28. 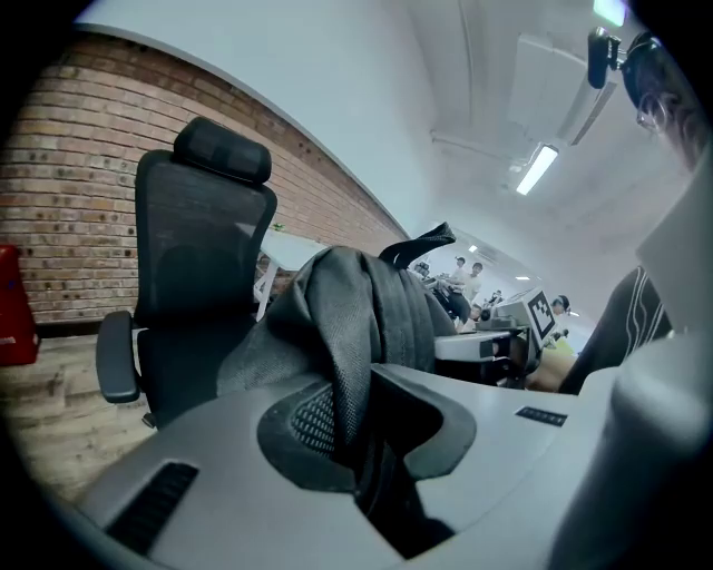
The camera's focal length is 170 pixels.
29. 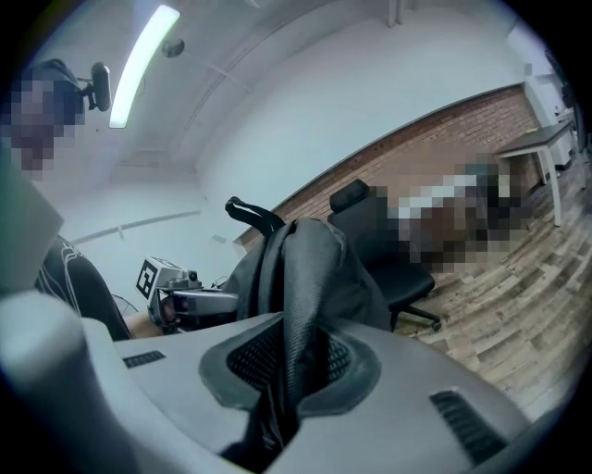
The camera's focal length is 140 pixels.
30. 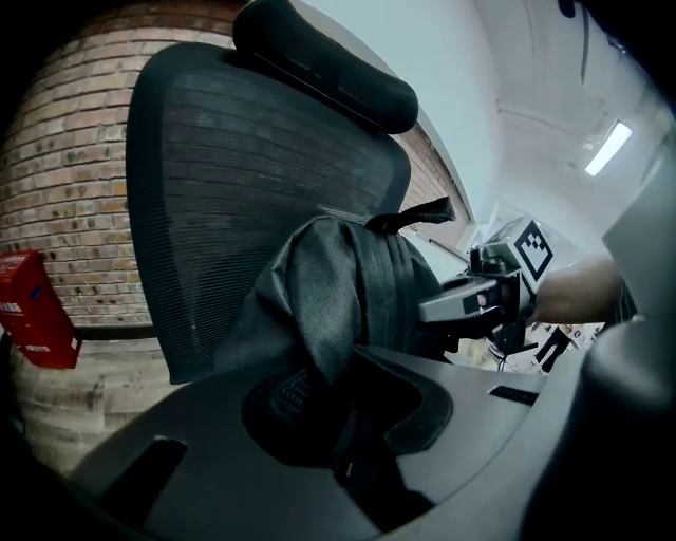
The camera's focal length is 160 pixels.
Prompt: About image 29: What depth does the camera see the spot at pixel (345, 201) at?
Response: 111 cm

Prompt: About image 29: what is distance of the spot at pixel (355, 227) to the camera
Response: 110 cm

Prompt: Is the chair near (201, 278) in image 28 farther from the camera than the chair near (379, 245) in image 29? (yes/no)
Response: No

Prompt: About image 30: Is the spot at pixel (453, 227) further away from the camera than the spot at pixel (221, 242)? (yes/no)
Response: Yes

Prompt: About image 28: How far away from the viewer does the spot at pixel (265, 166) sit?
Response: 50 cm

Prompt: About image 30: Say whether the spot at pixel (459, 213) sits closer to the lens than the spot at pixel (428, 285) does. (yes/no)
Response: No

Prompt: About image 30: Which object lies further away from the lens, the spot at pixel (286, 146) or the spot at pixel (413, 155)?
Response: The spot at pixel (413, 155)

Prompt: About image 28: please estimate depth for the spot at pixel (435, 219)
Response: 355 cm

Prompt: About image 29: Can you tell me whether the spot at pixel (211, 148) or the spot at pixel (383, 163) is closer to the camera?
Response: The spot at pixel (383, 163)

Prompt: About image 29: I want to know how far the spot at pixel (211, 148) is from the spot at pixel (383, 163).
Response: 245 cm

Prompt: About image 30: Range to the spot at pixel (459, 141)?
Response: 86 cm

